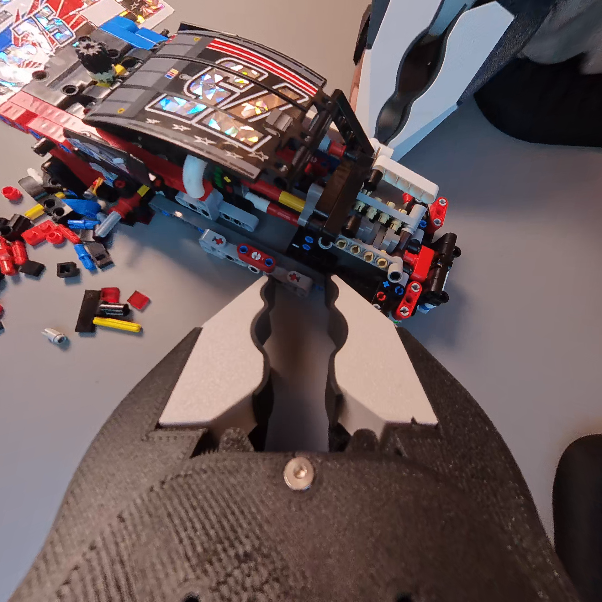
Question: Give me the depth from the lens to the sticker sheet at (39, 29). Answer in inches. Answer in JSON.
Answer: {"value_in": 7.0}

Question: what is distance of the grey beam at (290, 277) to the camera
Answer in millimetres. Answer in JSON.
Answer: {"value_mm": 150}

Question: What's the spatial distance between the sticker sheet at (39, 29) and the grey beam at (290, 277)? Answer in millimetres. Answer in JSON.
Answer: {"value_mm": 252}

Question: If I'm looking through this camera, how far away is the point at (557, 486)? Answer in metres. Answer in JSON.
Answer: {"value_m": 0.145}

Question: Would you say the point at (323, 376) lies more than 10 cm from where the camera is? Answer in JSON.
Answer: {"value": true}

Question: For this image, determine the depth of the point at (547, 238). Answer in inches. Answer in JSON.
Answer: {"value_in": 7.9}

